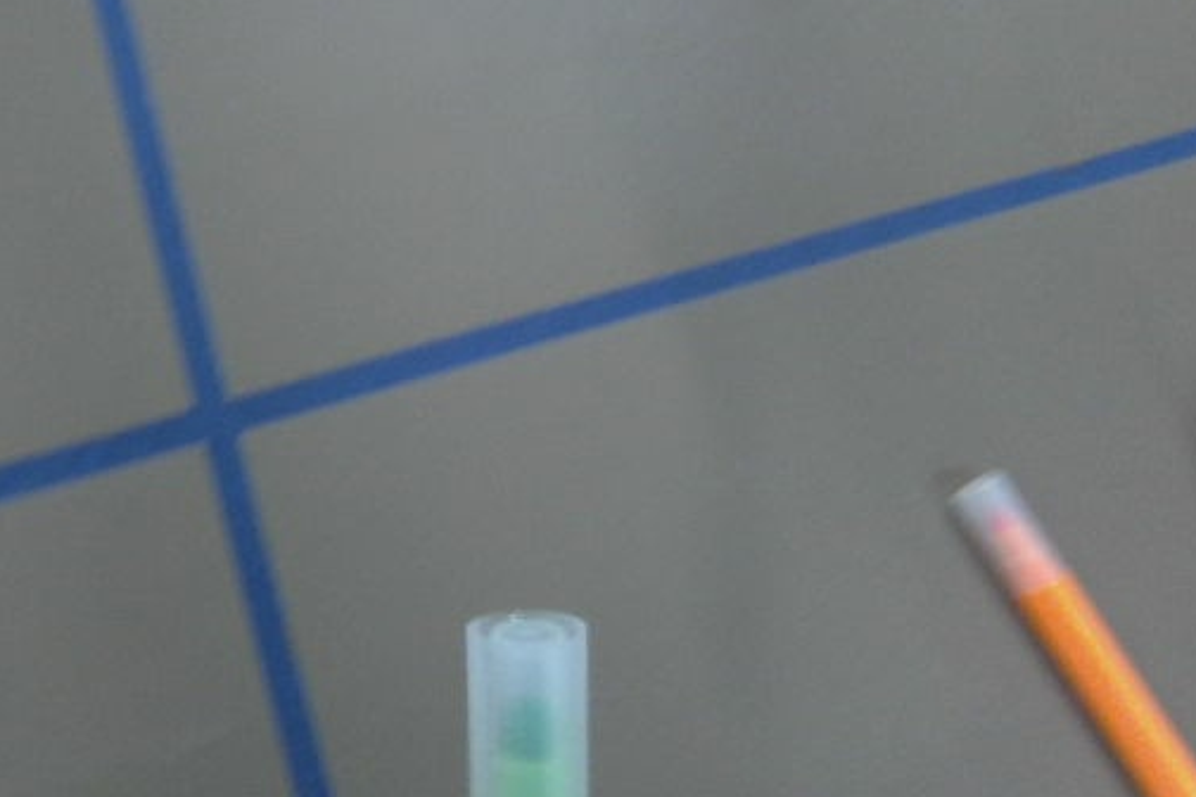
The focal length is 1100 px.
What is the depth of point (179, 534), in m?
0.314
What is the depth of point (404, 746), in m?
0.311
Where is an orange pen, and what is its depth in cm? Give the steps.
Pixel: (1064, 620)
Edge pixels: (1071, 686), (1124, 650)
Span in the image = sqrt((1124 - 1071)^2 + (686 - 650)^2) = 64 px
Physical span ≈ 2.1 cm
Distance = focal length * physical span / span in the image = 1100 * 2.1 / 64 = 36.1 cm
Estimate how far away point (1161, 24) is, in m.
0.421
